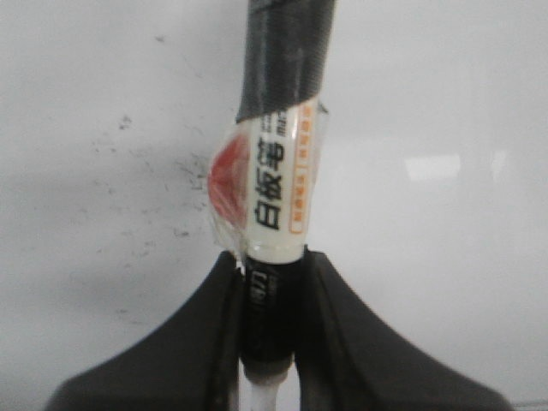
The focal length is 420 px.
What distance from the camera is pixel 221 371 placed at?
7.1 cm

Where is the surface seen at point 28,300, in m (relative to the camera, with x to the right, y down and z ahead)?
(-0.148, 0.069, 0.256)

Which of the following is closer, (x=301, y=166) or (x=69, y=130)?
(x=301, y=166)

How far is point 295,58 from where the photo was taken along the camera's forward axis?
94 mm

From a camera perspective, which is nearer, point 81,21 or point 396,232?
point 81,21

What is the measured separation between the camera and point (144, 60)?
0.163m

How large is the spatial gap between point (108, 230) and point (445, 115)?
0.569 feet

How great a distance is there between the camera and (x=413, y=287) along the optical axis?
25.5 centimetres

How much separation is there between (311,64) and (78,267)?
0.199 metres

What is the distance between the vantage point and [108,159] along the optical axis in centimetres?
19.2

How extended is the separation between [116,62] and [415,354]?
146mm

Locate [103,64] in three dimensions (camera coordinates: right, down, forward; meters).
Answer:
(-0.066, -0.047, 0.164)

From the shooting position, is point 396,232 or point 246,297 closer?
point 246,297

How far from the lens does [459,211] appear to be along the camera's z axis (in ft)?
0.710

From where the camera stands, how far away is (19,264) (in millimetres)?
235

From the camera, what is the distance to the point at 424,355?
0.074m

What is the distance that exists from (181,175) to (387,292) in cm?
14.5

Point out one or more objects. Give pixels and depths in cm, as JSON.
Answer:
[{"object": "marker", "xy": [278, 170], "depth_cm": 10.2}]
